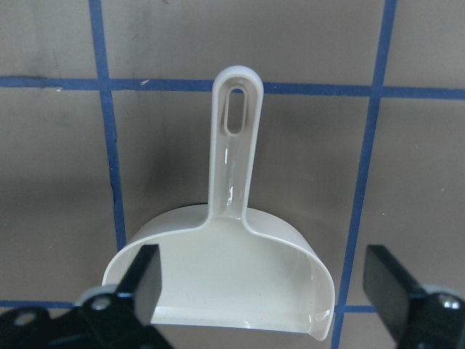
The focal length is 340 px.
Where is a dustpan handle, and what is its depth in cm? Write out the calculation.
Location: (231, 149)
Edges: (233, 217), (238, 66)
Size in the image = √((238 − 233)² + (217 − 66)²) = 151 px
Actual size ≈ 13.7 cm
Distance = focal length × actual size ÷ size in the image = 340 × 13.7 ÷ 151 = 30.8 cm
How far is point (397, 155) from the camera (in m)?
0.308
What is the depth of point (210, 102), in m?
0.294
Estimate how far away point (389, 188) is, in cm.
31.7
